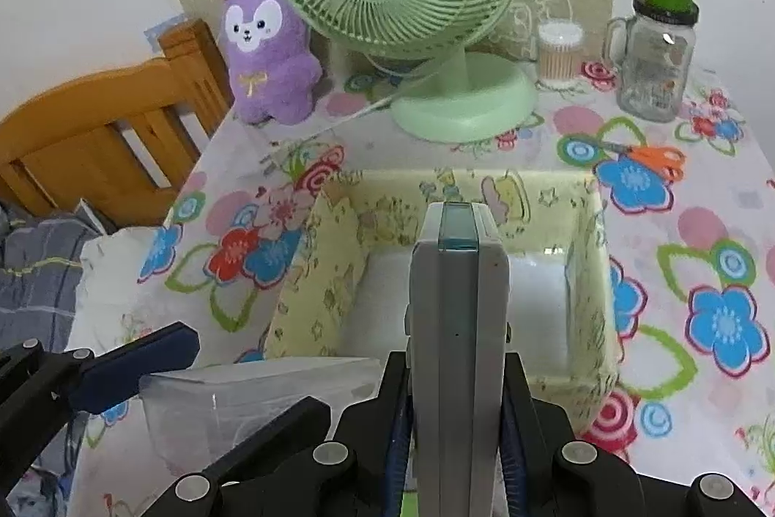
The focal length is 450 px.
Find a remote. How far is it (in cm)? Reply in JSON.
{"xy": [455, 382], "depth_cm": 9.3}
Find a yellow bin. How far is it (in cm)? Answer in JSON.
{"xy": [587, 309], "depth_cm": 25.9}
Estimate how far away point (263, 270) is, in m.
0.406
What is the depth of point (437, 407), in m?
0.095
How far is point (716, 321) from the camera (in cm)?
32.1
